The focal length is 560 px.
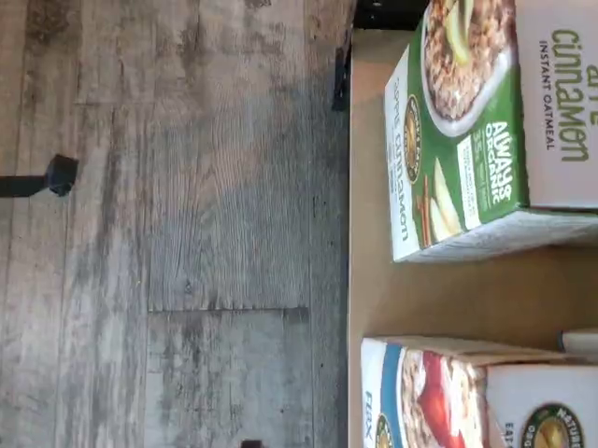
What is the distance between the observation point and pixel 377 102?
0.408 metres

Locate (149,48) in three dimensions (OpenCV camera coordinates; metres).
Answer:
(-0.138, -0.164, 0.499)

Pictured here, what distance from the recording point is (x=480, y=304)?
0.386 m

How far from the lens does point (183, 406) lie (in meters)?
0.449

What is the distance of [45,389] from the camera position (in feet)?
1.480

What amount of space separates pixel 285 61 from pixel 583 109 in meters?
0.339

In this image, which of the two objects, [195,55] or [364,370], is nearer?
[364,370]

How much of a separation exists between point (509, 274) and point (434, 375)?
193mm

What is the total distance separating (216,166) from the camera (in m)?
0.481

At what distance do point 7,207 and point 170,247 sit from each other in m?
0.142

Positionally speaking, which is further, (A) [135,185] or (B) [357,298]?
(A) [135,185]

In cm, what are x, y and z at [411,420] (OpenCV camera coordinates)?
(4.7, 8.3, 25.3)

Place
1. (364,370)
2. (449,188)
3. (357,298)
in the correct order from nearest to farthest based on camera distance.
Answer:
(449,188) → (364,370) → (357,298)

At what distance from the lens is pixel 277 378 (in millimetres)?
454

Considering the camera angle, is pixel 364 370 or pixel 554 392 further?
pixel 364 370

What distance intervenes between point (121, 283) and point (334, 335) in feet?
0.588

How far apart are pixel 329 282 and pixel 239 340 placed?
0.087m

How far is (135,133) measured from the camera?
1.593 feet

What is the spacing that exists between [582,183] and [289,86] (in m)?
0.339

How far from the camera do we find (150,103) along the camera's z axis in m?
0.490

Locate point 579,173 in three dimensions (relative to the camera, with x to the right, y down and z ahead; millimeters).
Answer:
(94, -21, 195)

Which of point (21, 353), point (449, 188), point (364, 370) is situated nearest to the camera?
point (449, 188)

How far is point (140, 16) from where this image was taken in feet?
1.653
